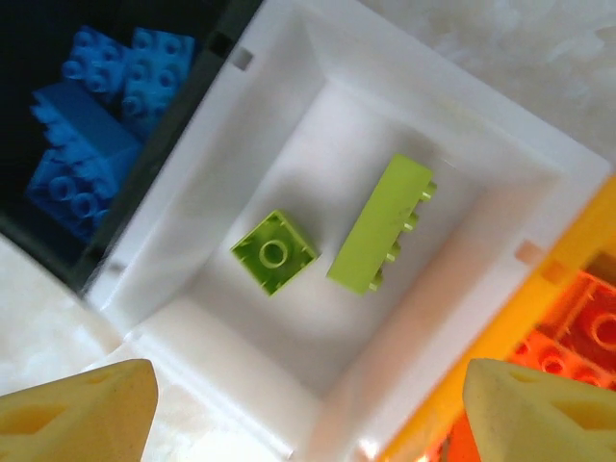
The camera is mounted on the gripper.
how far should the hand go to the side and up or down to be in front of the white bin at <318, 57>
right: 0.2 inches, then up: 2.8 inches
how far in front of the tool tip is the white bin at <318, 57>, along the approach
roughly 4.4 inches
In the approach direction, what's the distance between the fingertips and the small green brick at <274, 252>?
roughly 3.9 inches
To aim at the long green brick at <379, 224>, where should the TCP go, across and up or down?
right: 1.2 inches, then up: 0.1 inches
Need to know: does aligning with the small green brick at <274, 252> require a leftward move of the jaws? Answer yes or no.
yes
Determine whether the orange-yellow bin at <500, 326> is within 2 inches of the end-effector fingertips. Answer yes or no.
no
How far forward until the jaws are level with the long green brick at <379, 224>?
roughly 3.4 inches
